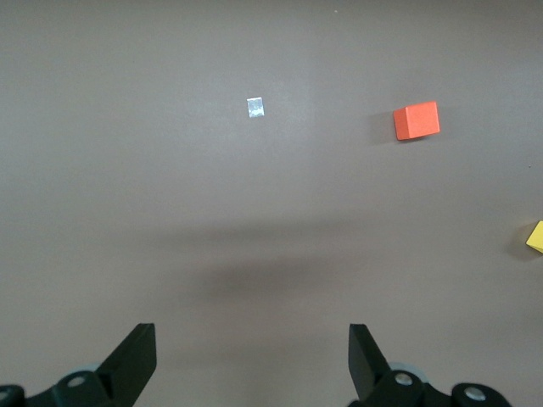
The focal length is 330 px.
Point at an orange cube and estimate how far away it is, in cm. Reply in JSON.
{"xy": [417, 120], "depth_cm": 50.5}
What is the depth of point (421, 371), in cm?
61.6
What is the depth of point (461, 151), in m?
0.562
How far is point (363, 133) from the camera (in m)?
0.550
